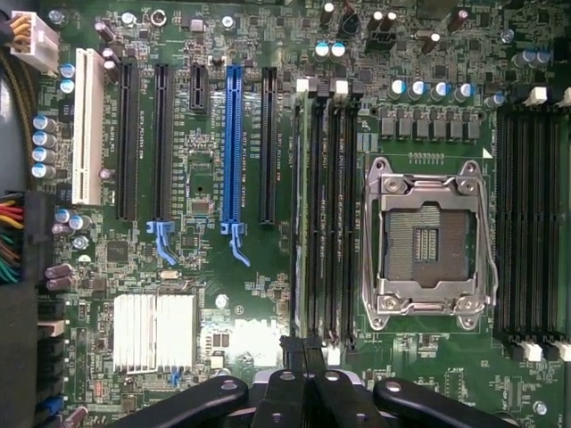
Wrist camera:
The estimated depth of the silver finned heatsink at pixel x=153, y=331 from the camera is 0.199 m.
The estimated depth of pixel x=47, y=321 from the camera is 0.200 m.
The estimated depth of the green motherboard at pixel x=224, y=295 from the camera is 0.210 m.
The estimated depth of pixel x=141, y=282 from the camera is 0.208 m.
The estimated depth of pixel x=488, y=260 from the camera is 0.212 m.
